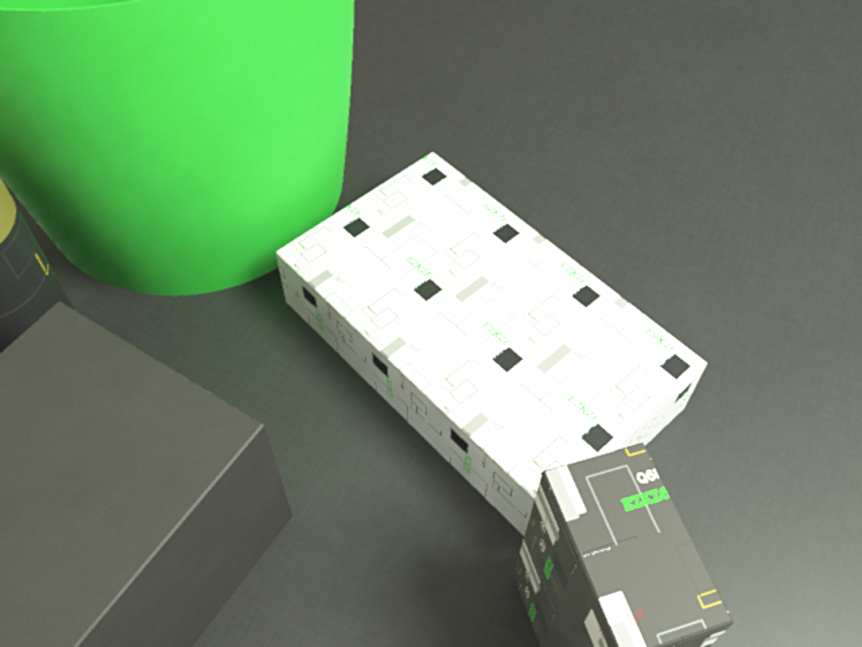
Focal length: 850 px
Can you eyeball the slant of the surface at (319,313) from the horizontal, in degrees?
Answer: 90
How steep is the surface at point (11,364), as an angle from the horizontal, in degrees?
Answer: 0
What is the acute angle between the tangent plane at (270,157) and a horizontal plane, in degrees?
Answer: 84
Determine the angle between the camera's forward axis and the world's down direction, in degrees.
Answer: 35
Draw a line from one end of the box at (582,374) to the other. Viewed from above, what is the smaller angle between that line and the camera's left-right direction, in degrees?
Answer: 47
